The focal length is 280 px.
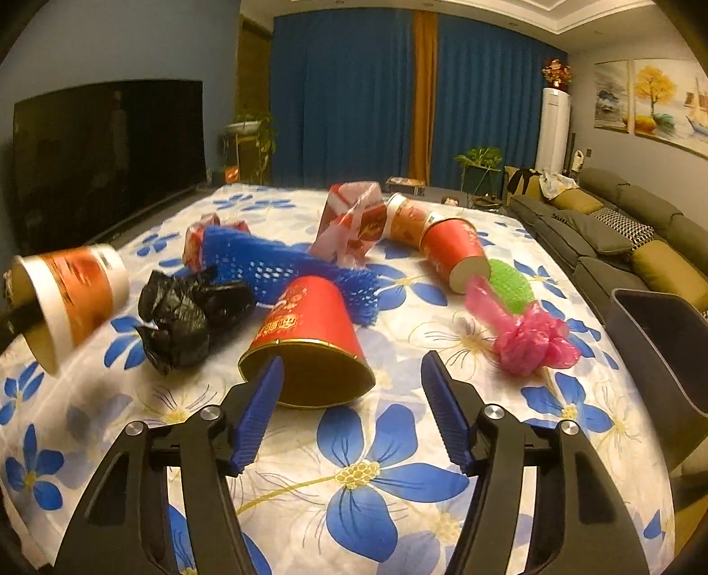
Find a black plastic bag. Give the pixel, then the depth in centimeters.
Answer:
(190, 316), 18.4 centimeters

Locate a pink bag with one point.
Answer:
(527,334)

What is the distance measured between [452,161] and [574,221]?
6.076ft

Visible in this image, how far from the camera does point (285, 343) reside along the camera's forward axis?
147 millimetres

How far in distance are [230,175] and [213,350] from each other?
2099 mm

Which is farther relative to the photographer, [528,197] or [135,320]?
[528,197]

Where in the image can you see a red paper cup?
(307, 338)

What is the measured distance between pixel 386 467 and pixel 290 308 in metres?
0.12

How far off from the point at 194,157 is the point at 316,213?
1.72 meters

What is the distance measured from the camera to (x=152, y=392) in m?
0.17

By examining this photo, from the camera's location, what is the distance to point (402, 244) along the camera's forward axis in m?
0.40

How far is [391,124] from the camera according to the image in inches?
111.56

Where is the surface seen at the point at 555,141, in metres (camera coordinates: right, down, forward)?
(2.267, -1.642, 2.173)

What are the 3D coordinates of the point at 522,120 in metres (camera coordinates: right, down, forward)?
(2.032, -2.012, 2.444)

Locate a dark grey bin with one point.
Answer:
(662, 338)

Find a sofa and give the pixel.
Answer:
(622, 239)

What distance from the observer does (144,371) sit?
0.18 m

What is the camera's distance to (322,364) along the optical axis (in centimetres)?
18.9

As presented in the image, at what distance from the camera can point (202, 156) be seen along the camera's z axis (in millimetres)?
1674

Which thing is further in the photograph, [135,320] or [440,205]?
[440,205]

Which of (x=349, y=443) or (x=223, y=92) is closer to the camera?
(x=349, y=443)

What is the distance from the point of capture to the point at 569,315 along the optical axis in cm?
26.9
